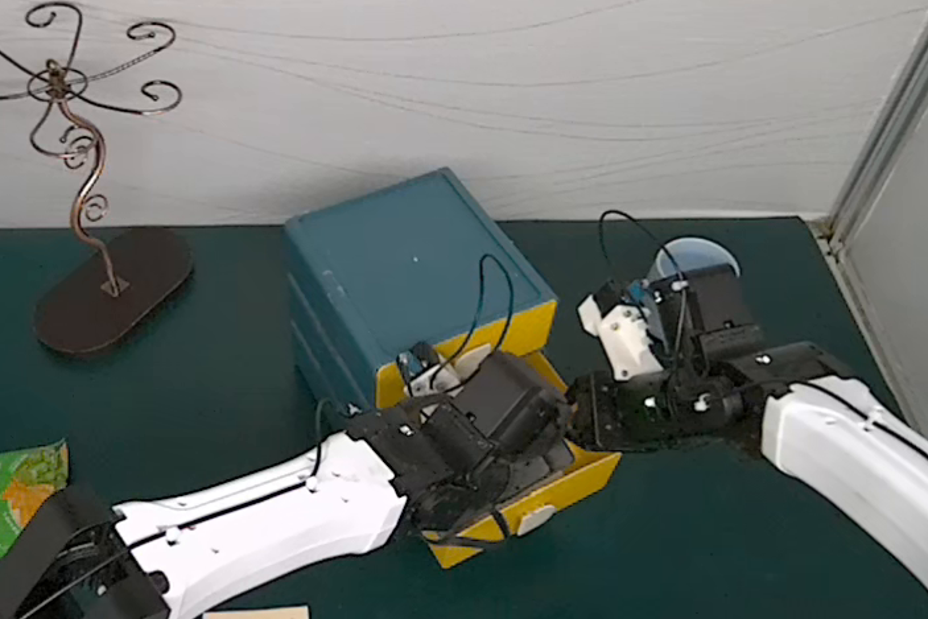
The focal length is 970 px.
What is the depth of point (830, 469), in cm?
58.9
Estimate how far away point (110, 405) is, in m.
1.10
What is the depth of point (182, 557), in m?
0.50
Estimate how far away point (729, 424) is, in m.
0.66
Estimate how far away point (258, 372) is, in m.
1.10
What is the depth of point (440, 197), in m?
0.97
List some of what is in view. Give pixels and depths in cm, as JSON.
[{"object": "brown metal jewelry stand", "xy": [102, 308], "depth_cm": 113.0}]
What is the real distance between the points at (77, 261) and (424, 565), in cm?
58.0
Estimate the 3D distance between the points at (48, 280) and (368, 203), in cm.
44.1
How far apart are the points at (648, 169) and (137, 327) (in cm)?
66.3
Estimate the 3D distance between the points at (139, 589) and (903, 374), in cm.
103.2
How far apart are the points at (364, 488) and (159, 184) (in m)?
0.72
